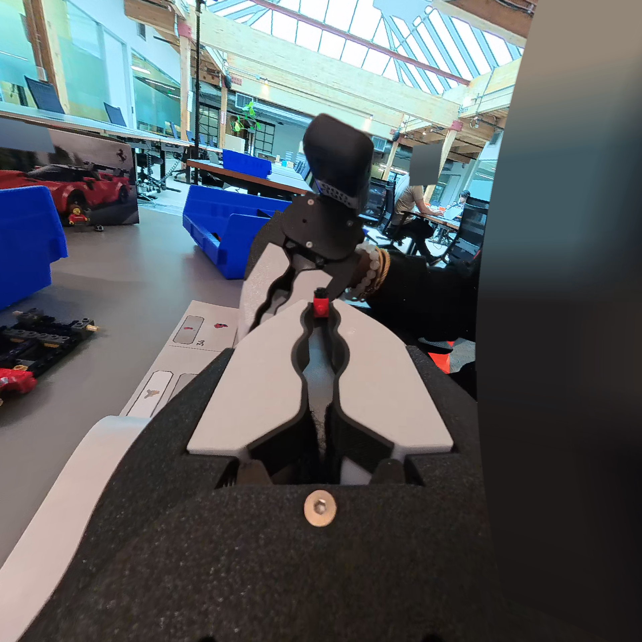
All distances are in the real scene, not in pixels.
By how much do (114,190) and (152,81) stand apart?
6.73 metres

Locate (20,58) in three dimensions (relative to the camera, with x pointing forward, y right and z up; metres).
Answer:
(3.093, -3.450, 3.020)

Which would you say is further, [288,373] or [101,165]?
[101,165]

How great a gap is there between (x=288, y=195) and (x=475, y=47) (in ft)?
19.30

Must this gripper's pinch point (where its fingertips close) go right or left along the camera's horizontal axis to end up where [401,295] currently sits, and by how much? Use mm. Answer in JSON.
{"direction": "right", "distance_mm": 101}

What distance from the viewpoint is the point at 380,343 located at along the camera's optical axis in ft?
0.32

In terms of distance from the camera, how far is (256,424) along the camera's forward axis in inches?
2.74

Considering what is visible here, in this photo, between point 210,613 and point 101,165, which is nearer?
point 210,613

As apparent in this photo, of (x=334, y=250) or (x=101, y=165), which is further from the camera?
(x=101, y=165)

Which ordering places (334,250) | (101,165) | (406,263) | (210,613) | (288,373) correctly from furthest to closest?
1. (101,165)
2. (406,263)
3. (334,250)
4. (288,373)
5. (210,613)

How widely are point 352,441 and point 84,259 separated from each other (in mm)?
467

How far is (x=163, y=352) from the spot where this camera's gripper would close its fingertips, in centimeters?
18.4

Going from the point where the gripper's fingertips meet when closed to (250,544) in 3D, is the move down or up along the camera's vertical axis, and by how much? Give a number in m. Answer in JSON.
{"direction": "down", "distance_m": 0.046}

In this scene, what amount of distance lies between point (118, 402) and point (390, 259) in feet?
0.96

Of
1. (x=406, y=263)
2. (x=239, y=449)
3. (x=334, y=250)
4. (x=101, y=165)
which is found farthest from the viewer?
(x=101, y=165)

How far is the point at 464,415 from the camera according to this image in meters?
0.07

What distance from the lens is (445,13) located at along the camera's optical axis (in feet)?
10.27

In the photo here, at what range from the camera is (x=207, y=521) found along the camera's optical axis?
0.05 metres

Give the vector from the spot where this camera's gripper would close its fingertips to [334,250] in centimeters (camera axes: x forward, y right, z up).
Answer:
(9.0, 1.2, 5.2)

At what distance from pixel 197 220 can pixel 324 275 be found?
41.6 cm

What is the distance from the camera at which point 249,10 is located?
4832mm

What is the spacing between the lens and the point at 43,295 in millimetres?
283

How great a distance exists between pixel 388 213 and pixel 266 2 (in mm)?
4451

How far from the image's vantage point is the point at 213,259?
0.41 metres

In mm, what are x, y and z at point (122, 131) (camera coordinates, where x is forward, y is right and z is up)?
(2920, -2147, 2053)

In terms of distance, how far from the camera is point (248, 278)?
8.92 inches

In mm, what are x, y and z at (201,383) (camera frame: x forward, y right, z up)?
(82, -36, -19)
